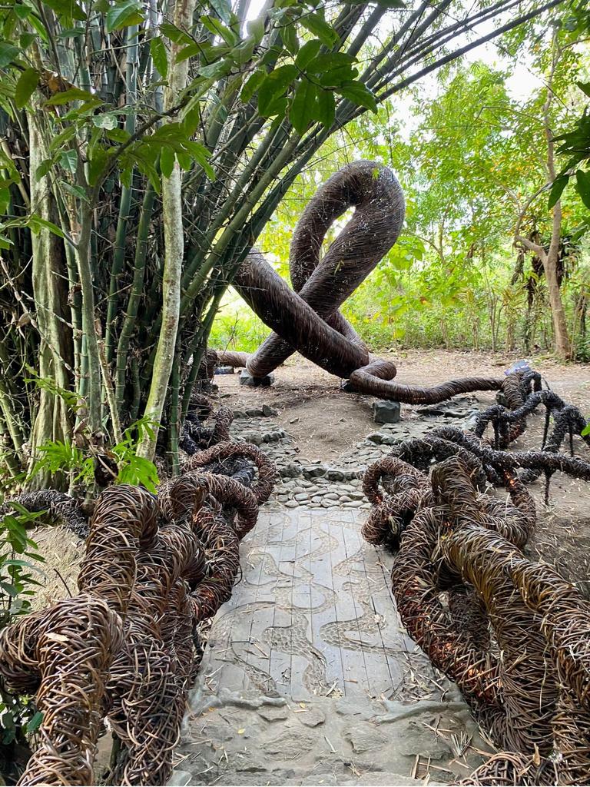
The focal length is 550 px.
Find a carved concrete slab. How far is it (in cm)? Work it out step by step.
Location: (313, 615)
Endpoints: (242, 562), (428, 696)
Size in the image = sqrt((428 - 242)**2 + (696 - 562)**2) = 229 px
Real size ~ 132.4 cm
Distance = focal length * real size / size in the image = 550 * 132.4 / 229 = 318.0 cm
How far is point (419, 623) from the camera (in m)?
2.503
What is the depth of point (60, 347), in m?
3.601
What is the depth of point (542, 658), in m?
2.001
